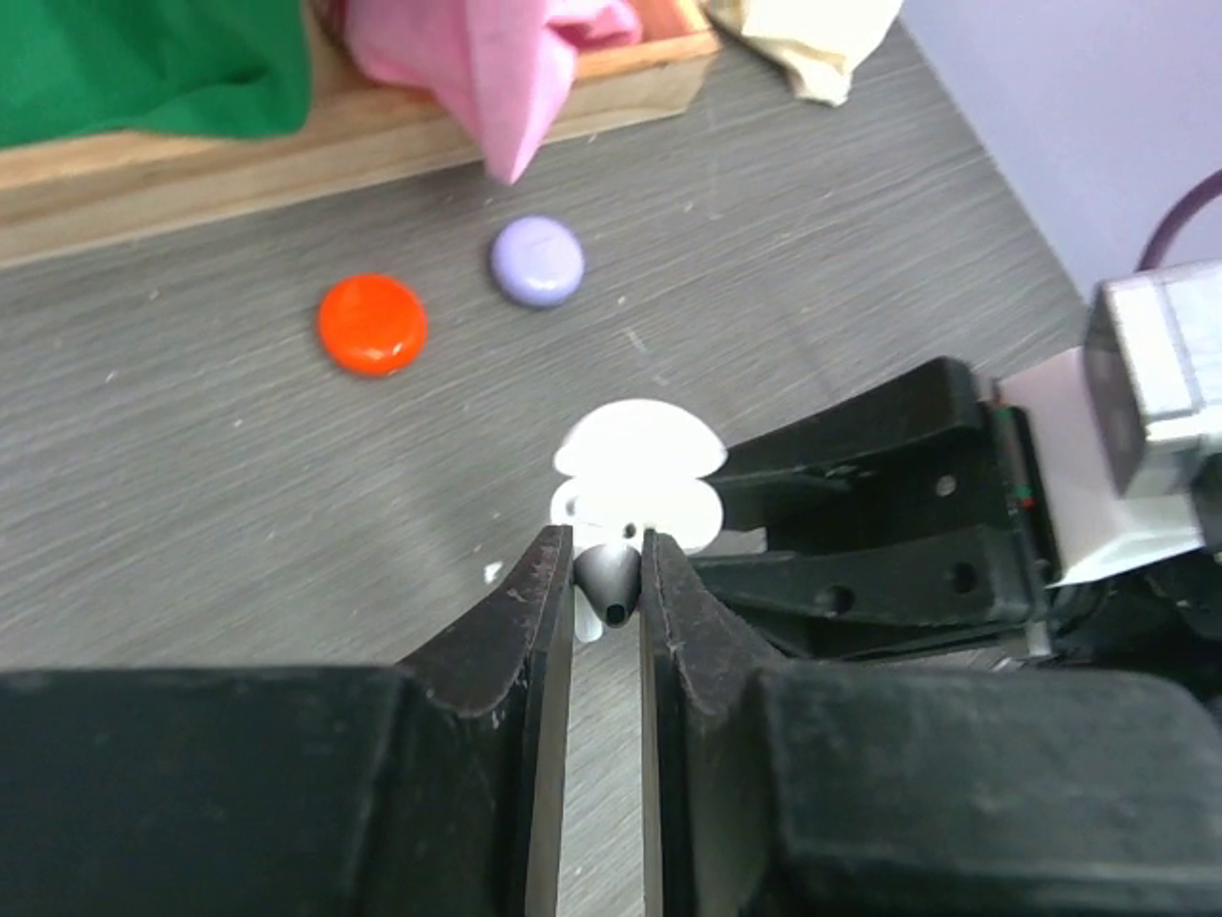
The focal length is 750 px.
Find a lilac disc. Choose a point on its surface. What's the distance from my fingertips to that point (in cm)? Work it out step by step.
Where the fingertips would meet: at (600, 546), depth ≈ 14.9 cm
Lilac disc: at (537, 253), depth ≈ 38.6 cm
Ahead = object depth - fingertip depth = 38.6 - 14.9 = 23.7 cm
Right of the fingertips ≈ -3.6 cm
Down from the fingertips ≈ -12.4 cm
Distance = sqrt(ahead^2 + right^2 + down^2) = sqrt(23.7^2 + (-3.6)^2 + (-12.4)^2) = 27.0 cm
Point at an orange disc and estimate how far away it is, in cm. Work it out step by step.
Position in the image: (371, 319)
Edge pixels: (319, 325), (426, 325)
Size in the image = 426 - 319 = 107 px
Physical size ≈ 4.8 cm
Depth = focal length * physical size / size in the image = 750 * 4.8 / 107 = 33.6 cm
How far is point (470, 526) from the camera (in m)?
0.352
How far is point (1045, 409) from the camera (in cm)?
19.7
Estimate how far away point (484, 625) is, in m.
0.094
